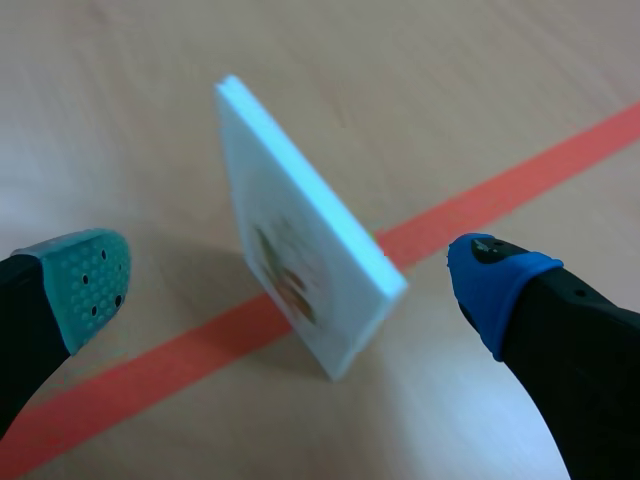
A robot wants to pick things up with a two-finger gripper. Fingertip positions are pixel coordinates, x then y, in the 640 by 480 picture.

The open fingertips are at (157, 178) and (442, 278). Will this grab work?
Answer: Yes

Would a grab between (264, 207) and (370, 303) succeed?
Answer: No

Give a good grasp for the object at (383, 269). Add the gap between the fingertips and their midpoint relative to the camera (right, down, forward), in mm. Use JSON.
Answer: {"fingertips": [[214, 139], [404, 372]], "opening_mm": 85, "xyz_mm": [-8, 1, 105]}

